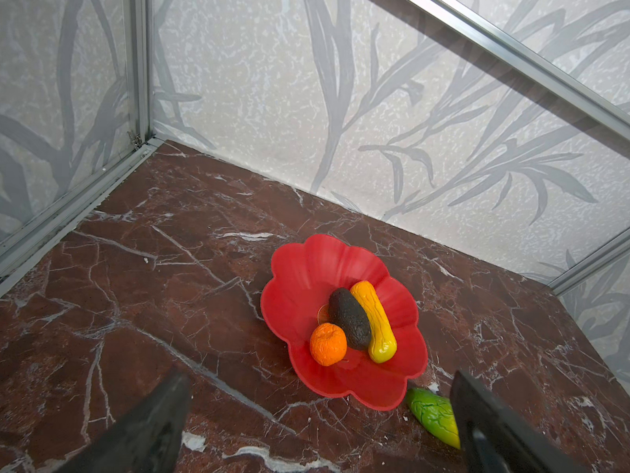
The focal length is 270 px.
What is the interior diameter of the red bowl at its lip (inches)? 9.2
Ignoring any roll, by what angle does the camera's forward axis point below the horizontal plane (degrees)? 39
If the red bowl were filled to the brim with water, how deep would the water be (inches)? 1.9
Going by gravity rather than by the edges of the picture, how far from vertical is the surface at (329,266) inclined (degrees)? 48
